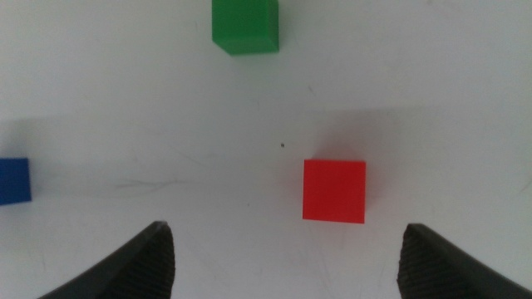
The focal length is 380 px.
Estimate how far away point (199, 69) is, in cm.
38.2
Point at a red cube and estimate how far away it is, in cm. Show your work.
Position in the image: (335, 190)
Opposite edges: (302, 189), (365, 192)
Apparent size = √((365 − 302)² + (192 − 189)²) = 63 px
Actual size ≈ 5.0 cm
Distance from the camera = focal length × actual size / apparent size = 380 × 5.0 / 63 = 30.2 cm
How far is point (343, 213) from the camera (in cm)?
30.0
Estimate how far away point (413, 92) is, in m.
0.334
